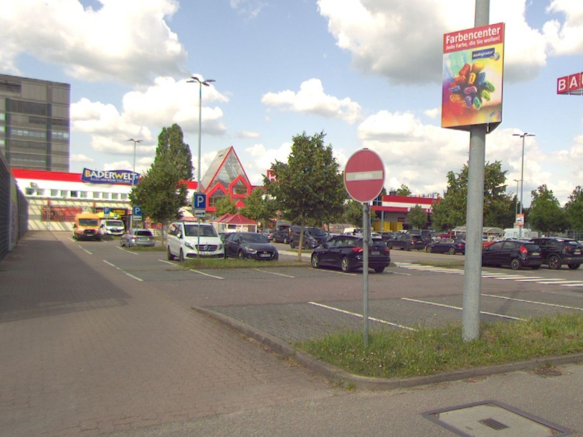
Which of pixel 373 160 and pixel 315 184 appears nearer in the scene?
pixel 373 160

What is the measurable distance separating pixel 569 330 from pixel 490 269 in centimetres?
1563

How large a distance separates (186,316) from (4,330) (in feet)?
8.44

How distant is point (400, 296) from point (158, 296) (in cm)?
541

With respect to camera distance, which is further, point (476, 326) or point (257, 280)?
point (257, 280)

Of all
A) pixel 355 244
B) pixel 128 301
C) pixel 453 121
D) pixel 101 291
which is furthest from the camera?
pixel 355 244

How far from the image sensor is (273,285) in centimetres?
1446

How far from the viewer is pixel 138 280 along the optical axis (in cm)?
1525

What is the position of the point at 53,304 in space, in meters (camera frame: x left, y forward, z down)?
(4.44, 10.46, 1.57)

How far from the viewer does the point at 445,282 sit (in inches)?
618

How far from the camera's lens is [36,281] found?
1483 cm

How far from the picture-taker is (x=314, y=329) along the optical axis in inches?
311

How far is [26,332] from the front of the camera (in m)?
7.69

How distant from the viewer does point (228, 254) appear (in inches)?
950

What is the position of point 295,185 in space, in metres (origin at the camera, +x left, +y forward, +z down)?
(-0.23, 23.48, -1.40)

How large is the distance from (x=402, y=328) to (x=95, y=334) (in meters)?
4.27

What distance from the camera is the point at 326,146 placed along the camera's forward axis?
24775mm

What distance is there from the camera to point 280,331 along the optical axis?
25.2 feet

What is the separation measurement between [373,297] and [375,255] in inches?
344

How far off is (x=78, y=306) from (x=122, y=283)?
14.6 feet

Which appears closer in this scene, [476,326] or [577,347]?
[577,347]

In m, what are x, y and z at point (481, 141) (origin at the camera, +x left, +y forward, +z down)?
(-2.40, 6.51, -0.94)

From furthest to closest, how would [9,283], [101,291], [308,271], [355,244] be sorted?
[355,244] > [308,271] > [9,283] > [101,291]
